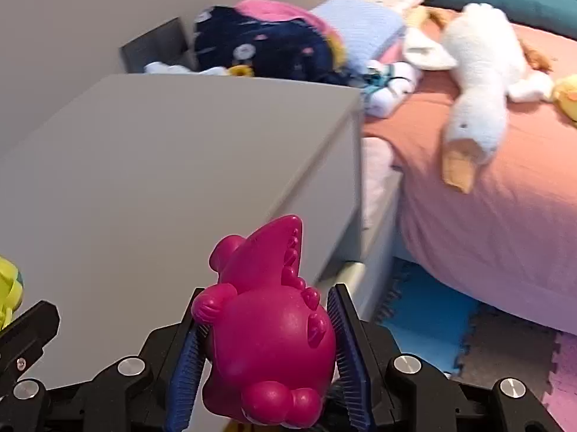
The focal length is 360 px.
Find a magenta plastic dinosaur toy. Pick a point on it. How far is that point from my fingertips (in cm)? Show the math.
Where the fingertips would meet: at (273, 307), depth ≈ 12.9 cm
Magenta plastic dinosaur toy: at (271, 344), depth ≈ 8.5 cm
Ahead = object depth - fingertip depth = 8.5 - 12.9 = -4.4 cm
Right of the fingertips ≈ -0.1 cm
Down from the fingertips ≈ -0.3 cm
Distance = √(ahead² + right² + down²) = √((-4.4)² + (-0.1)² + (-0.3)²) = 4.4 cm
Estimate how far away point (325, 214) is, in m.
0.39
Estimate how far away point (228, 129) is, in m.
0.38
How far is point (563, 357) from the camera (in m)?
0.70
